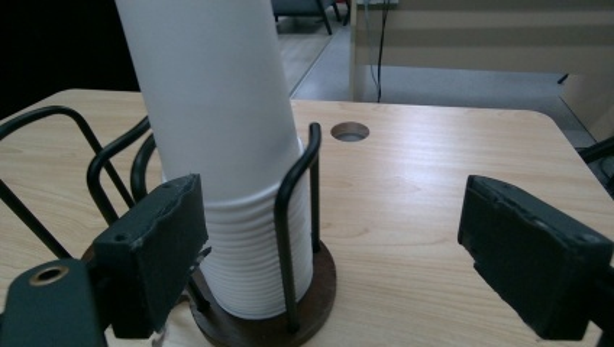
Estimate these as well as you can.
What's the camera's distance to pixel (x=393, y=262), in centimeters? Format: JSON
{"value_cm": 24.8}
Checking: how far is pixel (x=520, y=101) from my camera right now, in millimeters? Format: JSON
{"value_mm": 1826}
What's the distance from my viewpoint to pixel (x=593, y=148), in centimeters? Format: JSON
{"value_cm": 114.1}
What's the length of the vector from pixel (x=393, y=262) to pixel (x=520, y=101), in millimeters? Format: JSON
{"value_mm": 2032}
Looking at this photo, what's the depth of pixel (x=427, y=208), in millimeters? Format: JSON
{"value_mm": 291}
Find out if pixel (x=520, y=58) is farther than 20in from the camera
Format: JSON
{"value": true}
